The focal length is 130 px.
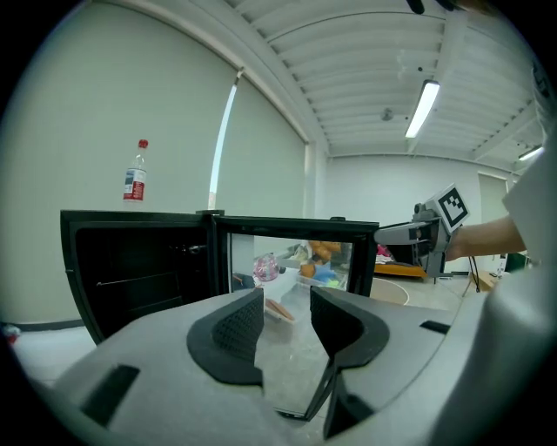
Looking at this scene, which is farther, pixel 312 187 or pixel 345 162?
pixel 345 162

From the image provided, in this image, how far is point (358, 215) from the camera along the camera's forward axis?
2806 mm

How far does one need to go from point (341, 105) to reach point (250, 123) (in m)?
1.606

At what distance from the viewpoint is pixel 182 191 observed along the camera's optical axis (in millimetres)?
734

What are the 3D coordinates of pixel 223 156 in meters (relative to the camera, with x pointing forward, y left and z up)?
(0.962, 0.490, 0.548)

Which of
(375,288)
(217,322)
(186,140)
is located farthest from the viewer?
(375,288)

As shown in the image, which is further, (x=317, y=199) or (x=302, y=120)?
(x=317, y=199)

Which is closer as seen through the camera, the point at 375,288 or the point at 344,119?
the point at 375,288

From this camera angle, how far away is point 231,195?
3.531ft

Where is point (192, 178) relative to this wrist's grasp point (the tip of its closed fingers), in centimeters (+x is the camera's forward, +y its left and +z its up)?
(67.3, 63.1, 36.4)

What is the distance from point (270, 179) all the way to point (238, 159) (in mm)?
496

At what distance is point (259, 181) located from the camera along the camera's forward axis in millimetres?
1369

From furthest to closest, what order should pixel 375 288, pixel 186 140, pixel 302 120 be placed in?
pixel 302 120, pixel 375 288, pixel 186 140

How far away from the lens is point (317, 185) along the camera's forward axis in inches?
95.77

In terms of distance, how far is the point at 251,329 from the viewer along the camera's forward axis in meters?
0.078

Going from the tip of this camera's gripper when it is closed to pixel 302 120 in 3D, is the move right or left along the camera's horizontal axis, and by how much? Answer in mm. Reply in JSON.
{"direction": "right", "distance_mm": 304}

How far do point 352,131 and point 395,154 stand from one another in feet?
4.074

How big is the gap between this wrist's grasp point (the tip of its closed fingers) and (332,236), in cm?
12.3

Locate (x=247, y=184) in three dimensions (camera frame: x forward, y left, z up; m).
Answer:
(1.226, 0.342, 0.376)

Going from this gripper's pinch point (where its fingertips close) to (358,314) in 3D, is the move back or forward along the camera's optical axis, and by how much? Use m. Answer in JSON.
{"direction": "back", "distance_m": 0.058}

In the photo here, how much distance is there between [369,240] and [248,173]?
4.058 ft

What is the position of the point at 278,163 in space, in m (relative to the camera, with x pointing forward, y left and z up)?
(1.623, 0.063, 0.775)

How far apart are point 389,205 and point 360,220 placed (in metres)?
0.750

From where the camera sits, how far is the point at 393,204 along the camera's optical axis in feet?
7.900

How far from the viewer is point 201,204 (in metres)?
0.865

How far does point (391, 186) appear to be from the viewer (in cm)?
242.0

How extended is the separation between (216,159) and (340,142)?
9.632 feet
